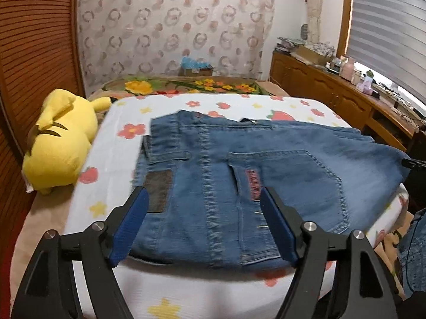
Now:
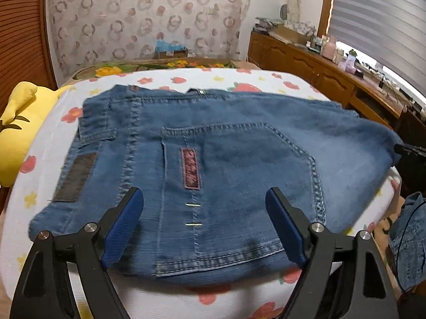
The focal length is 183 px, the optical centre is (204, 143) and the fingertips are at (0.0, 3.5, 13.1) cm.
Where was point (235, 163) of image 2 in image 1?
[286, 182]
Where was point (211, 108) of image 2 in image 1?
[264, 137]
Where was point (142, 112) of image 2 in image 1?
[209, 138]
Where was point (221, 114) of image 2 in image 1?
[271, 143]
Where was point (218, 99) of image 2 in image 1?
[267, 129]
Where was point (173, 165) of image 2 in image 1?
[243, 183]
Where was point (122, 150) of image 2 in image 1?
[196, 169]
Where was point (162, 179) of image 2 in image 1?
[236, 194]
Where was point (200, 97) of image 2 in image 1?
[253, 127]
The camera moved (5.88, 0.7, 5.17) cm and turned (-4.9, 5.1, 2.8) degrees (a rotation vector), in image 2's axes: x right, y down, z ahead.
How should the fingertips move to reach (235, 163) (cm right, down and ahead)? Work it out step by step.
In image 1: (286, 182)
Lens distortion: too large to triangulate
Estimated depth ≈ 17.9 cm
Right of the camera = (x − centre x) × depth ÷ focal length = (235 − 204) × 17.9 ÷ 183 = 3.0 cm
Down from the camera = (y − centre y) × depth ÷ focal length = (163 − 143) × 17.9 ÷ 183 = 2.0 cm
Offset = (right, down, depth) − fingertips = (3.0, 2.0, 17.9) − (0.0, 3.5, 13.1) = (3.0, -1.5, 4.8) cm
Between the fingers? no
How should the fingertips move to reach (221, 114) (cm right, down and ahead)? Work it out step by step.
In image 1: (271, 143)
Lens distortion: too large to triangulate
Estimated depth ≈ 22.6 cm
Right of the camera = (x − centre x) × depth ÷ focal length = (221 − 204) × 22.6 ÷ 183 = 2.1 cm
Down from the camera = (y − centre y) × depth ÷ focal length = (114 − 143) × 22.6 ÷ 183 = -3.6 cm
Offset = (right, down, depth) − fingertips = (2.1, -3.6, 22.6) − (0.0, 3.5, 13.1) = (2.1, -7.1, 9.5) cm
Between the fingers? no
